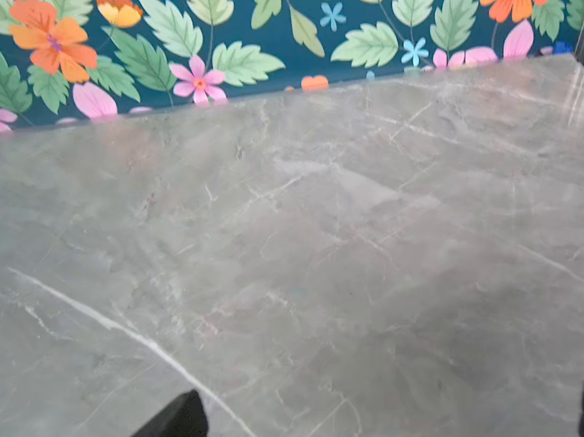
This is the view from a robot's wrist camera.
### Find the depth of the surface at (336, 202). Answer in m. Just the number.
0.330

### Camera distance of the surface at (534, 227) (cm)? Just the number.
26.2

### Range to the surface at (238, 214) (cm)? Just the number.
35.2

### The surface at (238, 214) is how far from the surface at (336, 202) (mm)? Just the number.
85

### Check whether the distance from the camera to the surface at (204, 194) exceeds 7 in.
Yes.

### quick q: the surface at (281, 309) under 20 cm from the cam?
No.

